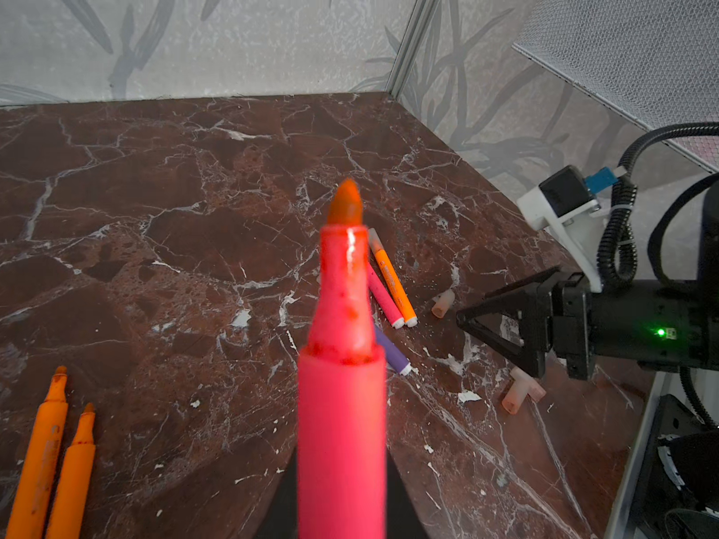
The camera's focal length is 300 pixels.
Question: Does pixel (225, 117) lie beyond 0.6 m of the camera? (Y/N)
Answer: N

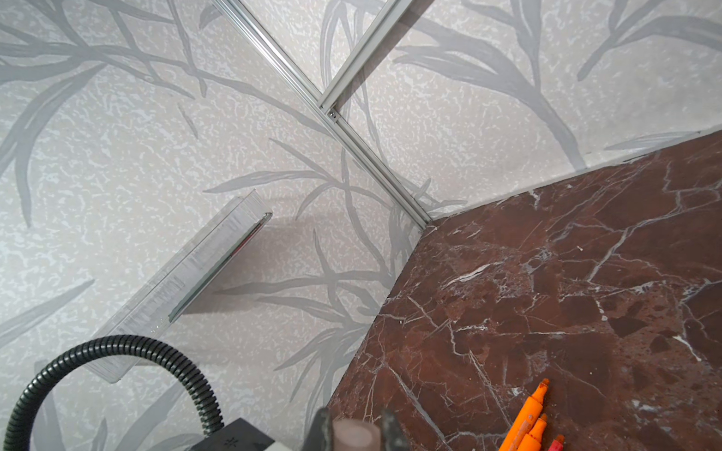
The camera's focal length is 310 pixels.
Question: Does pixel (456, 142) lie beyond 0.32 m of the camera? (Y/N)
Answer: Y

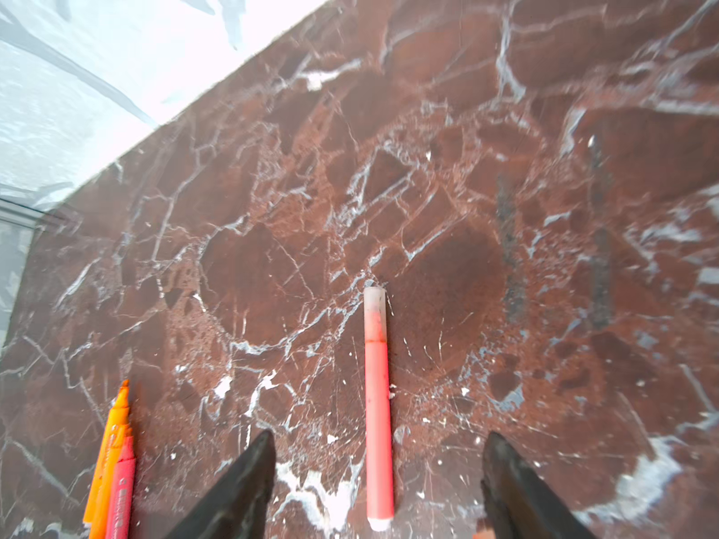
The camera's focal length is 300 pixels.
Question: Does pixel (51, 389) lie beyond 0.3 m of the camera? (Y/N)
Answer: Y

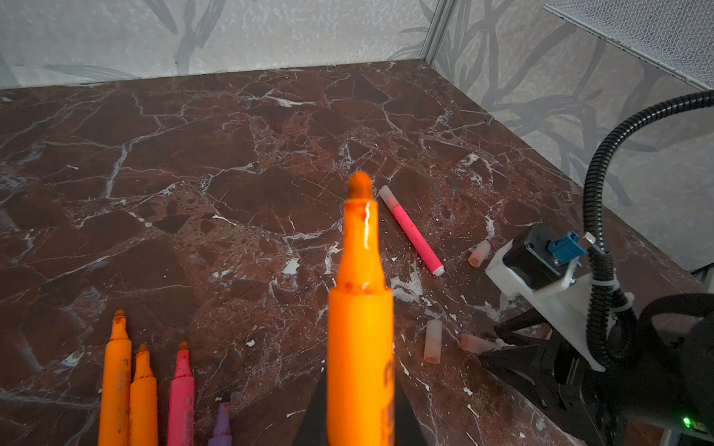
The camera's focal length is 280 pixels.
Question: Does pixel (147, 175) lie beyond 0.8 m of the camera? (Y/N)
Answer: N

